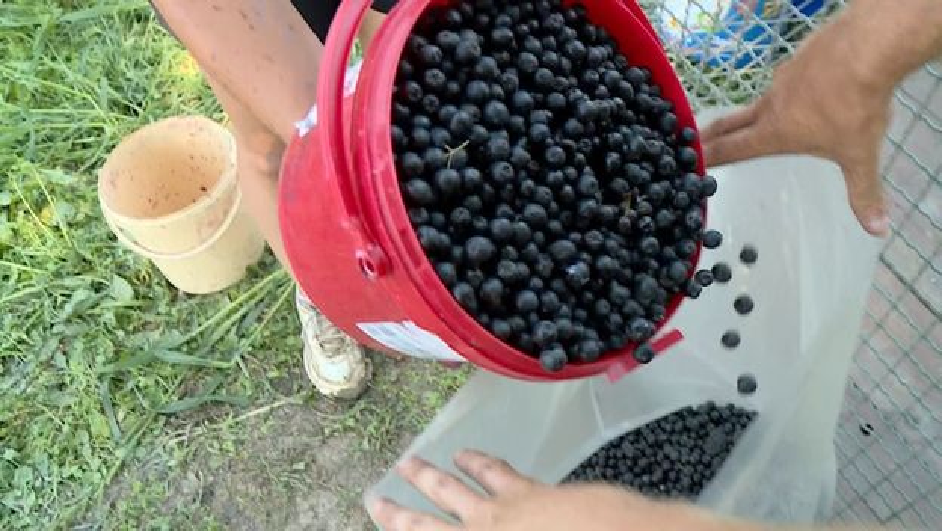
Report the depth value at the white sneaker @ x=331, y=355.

approximately 260.3 cm

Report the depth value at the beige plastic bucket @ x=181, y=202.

approximately 277.5 cm

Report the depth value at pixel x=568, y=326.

approximately 181.6 cm

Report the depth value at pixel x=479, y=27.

approximately 185.8 cm

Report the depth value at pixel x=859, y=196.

approximately 193.9 cm

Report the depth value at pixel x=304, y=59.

approximately 202.2 cm

